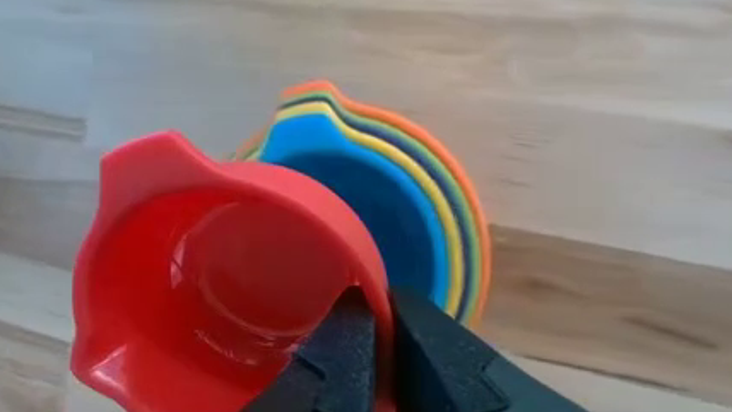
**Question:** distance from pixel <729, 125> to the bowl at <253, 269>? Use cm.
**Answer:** ~15.8 cm

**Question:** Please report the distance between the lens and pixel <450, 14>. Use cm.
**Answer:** ~20.2 cm

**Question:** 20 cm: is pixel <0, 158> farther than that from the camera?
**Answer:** Yes

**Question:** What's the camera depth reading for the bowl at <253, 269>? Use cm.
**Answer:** ~12.4 cm

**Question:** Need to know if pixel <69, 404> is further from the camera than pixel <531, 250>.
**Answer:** Yes

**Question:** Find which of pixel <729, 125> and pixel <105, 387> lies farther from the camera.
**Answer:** Pixel <729, 125>

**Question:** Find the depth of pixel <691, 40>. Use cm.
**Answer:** ~18.6 cm

